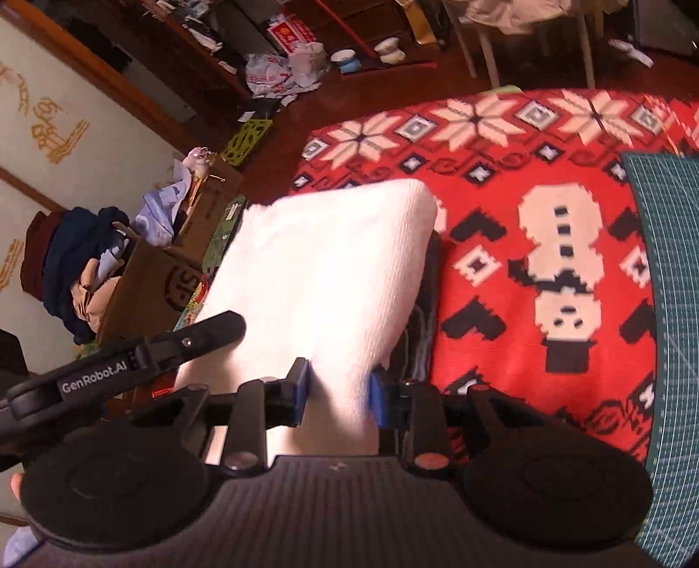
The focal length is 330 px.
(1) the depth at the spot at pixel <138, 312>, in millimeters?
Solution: 1019
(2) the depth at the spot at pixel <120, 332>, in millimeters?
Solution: 960
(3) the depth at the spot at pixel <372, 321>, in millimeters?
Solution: 139
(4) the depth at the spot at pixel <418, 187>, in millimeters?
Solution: 169
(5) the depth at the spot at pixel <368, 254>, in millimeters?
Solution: 155
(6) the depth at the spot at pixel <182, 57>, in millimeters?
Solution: 1620
